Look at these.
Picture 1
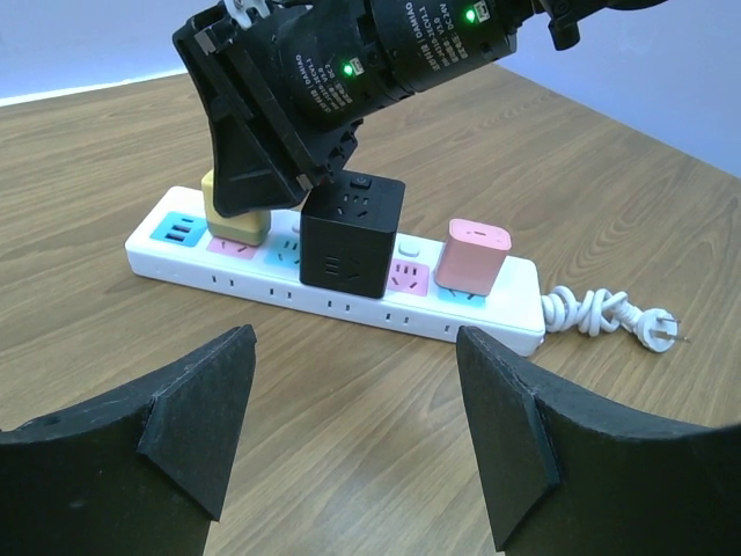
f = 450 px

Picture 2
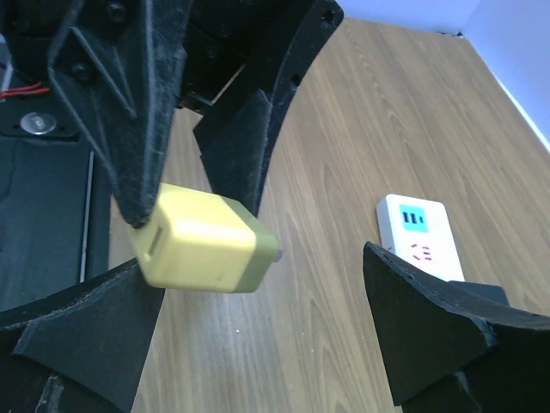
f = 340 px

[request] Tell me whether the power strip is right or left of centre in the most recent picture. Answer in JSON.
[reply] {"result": "right"}
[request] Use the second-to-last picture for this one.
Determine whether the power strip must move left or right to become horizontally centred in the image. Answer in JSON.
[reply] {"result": "right"}
